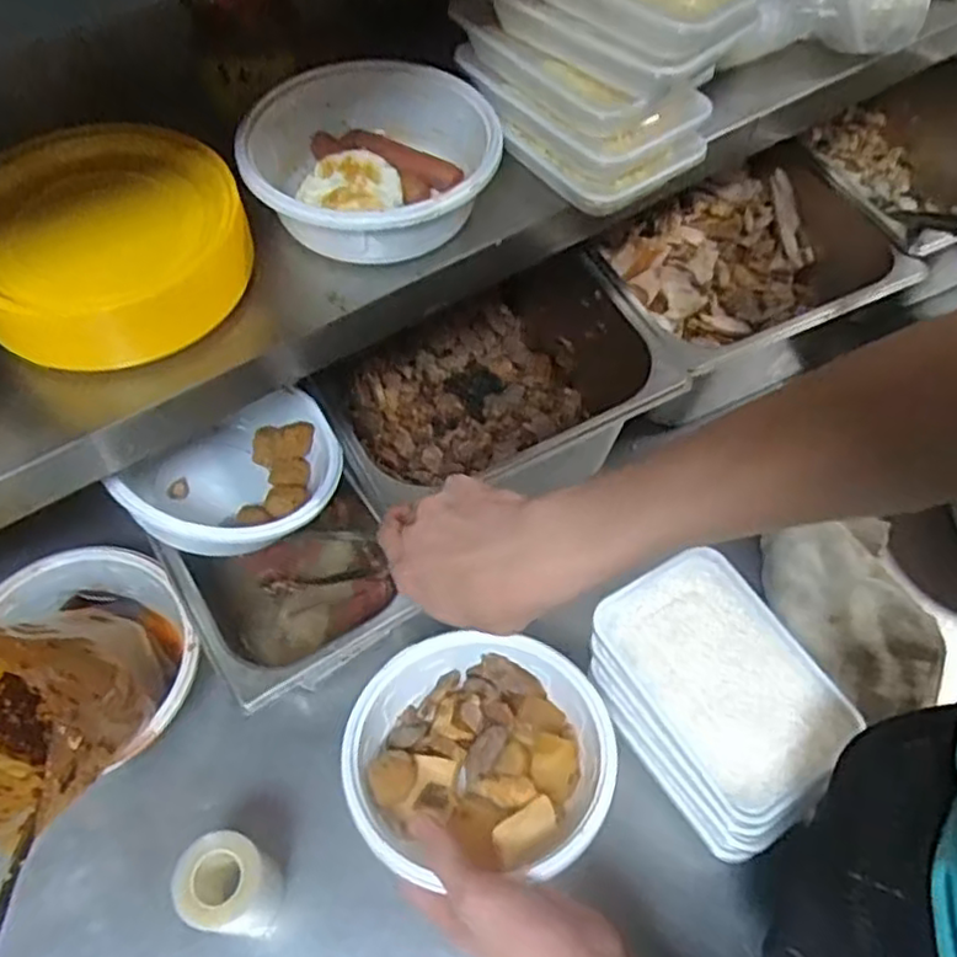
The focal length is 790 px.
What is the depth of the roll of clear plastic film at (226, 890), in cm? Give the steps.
Endpoints: (170, 884), (283, 884)
True span ≈ 7.3 cm
Span in the image = 283 - 170 = 113 px
Distance = focal length × true span / span in the image = 790 × 7.3 / 113 = 51.0 cm
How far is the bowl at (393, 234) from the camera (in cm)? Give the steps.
Endpoints: (234, 156), (502, 156)
True span ≈ 18.2 cm
Span in the image = 502 - 234 = 268 px
Distance = focal length × true span / span in the image = 790 × 18.2 / 268 = 53.6 cm
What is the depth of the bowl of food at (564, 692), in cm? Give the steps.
Endpoints: (340, 761), (618, 761)
True span ≈ 18.3 cm
Span in the image = 618 - 340 = 278 px
Distance = focal length × true span / span in the image = 790 × 18.3 / 278 = 52.0 cm
